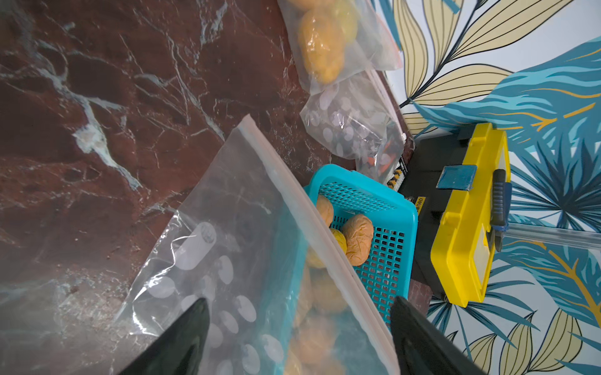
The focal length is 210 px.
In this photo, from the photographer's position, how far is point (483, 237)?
38.5 centimetres

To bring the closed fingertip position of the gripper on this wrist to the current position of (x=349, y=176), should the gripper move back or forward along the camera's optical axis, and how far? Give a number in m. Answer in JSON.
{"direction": "forward", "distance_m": 0.168}

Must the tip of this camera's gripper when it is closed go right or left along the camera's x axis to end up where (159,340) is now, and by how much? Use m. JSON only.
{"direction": "left", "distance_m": 0.047}

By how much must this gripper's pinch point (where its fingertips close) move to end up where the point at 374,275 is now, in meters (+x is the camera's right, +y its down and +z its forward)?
(0.142, 0.108, 0.302)

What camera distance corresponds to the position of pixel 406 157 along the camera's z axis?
1.852 feet

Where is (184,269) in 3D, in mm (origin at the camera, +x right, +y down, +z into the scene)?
(-135, 92, 248)

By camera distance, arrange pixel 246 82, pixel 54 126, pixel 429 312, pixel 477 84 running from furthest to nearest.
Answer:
pixel 429 312
pixel 477 84
pixel 246 82
pixel 54 126

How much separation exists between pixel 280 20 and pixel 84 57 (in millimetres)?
245

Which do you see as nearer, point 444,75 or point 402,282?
point 402,282

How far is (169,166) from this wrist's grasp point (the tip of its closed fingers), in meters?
0.215

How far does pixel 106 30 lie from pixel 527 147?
0.785 meters

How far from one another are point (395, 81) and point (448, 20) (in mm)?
147

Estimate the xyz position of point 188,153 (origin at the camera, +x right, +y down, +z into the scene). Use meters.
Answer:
(-0.131, -0.037, 0.247)

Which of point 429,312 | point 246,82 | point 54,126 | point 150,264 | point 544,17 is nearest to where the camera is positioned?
point 54,126

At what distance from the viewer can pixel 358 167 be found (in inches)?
16.86

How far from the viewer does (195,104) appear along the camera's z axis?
0.818 ft

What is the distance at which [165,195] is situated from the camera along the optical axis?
0.768 ft

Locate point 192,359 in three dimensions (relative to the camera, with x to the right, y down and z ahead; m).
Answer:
(-0.041, 0.063, 0.081)

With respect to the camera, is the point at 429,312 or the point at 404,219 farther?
the point at 429,312

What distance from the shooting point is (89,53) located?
0.194 meters

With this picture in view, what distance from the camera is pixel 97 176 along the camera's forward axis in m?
0.200

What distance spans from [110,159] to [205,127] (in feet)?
0.318

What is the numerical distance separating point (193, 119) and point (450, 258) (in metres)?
0.429

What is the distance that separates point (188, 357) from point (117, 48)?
0.265 meters

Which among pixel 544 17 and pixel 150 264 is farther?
pixel 544 17

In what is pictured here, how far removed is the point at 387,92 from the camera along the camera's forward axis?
0.501 metres

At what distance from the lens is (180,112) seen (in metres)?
0.241
